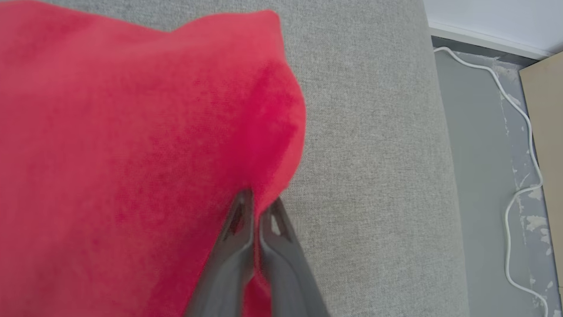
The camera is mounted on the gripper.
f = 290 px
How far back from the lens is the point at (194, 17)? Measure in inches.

6.1 in

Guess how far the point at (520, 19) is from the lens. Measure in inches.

23.7 in

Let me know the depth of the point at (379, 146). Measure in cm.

18.6 cm

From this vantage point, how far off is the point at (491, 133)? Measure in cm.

74.3 cm

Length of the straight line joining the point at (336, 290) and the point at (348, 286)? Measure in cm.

0.8 cm

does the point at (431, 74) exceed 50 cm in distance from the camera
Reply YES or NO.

NO

